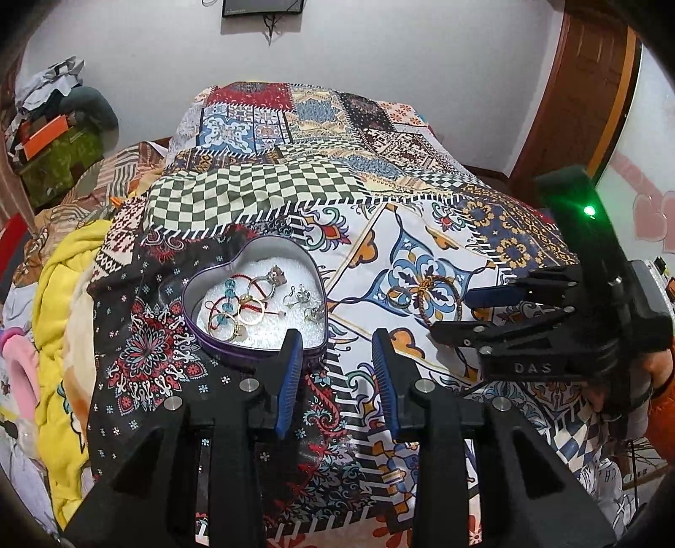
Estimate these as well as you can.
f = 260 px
Which of these is closer to the viewer: the surface at (360, 423) or the surface at (322, 186)? surface at (360, 423)
In this photo, does the surface at (293, 358) lie less than 2 inches from the point the shot was taken from? No
Estimate the camera's range to the surface at (390, 71). Use inches. Leave out the unit. 45.9
Camera distance of the surface at (376, 393)? Use inches. Leave out the unit. 6.3
Say the depth of the surface at (546, 172). Use inches. Leave out the unit. 55.2
Estimate depth: the surface at (363, 108). Use inches. Leave out the unit. 25.7
